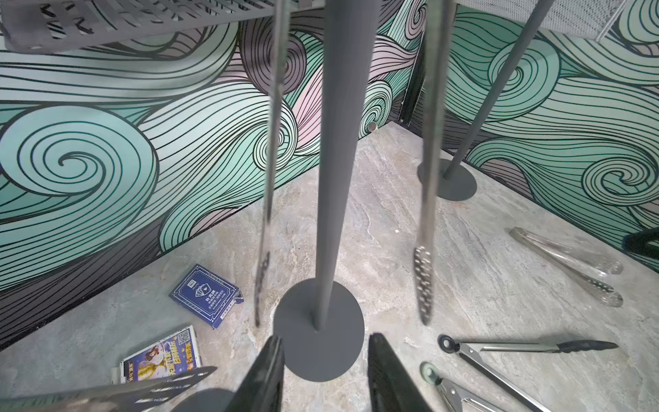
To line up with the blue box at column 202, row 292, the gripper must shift left.
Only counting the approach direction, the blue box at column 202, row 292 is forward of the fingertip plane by 21 cm.
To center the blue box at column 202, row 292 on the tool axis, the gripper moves 19 cm to the left and 19 cm down.
